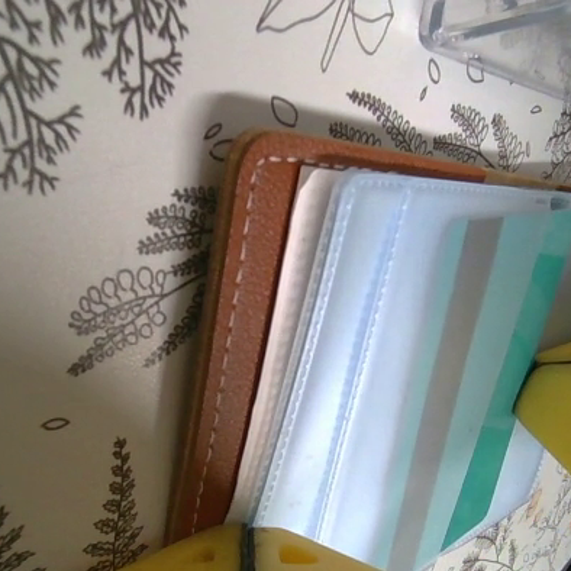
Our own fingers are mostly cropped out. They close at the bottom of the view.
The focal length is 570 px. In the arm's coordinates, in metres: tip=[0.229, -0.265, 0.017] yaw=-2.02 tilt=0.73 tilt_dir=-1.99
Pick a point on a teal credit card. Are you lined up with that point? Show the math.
Teal credit card: at (492, 377)
Where the gripper would land if it went straight down: (225, 538)
Gap right in the image ~ 0.072 m
Gap up in the image ~ 0.009 m
Image right, in the arm's axes = (cos(yaw), sin(yaw)) = (cos(-2.02), sin(-2.02)) = (-0.434, -0.901)
Image up, in the arm's axes = (-sin(yaw), cos(yaw)) = (0.901, -0.434)
Move = gap right * image right + gap up * image up = 0.072 * (-0.434, -0.901) + 0.009 * (0.901, -0.434) = (-0.023, -0.069) m
New position = tip + move = (0.229, -0.265) + (-0.023, -0.069) = (0.206, -0.334) m
Length of the move = sqrt((-0.023)**2 + (-0.069)**2) = 0.073 m
Lined up (within 0.02 m)? 0.073 >= 0.02, so no
